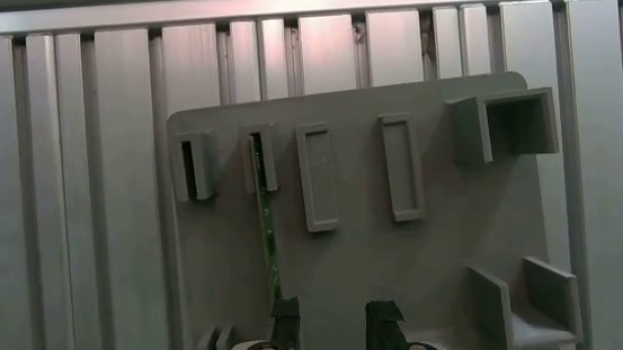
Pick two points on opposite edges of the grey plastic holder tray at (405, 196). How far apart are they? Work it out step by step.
True span ≈ 20.5 cm
Opposite edges: (185, 270), (544, 227)
Span in pixels = √((544 − 185)² + (270 − 227)²) = 362 px
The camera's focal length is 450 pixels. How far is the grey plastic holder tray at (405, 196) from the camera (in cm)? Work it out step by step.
Depth = focal length × true span / span in pixels = 450 × 20.5 / 362 = 25.5 cm
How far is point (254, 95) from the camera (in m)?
0.258
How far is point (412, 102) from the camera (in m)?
0.251
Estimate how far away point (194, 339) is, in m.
0.249
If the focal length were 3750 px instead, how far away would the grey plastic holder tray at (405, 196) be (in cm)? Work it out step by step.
Depth = focal length × true span / span in pixels = 3750 × 20.5 / 362 = 212.4 cm
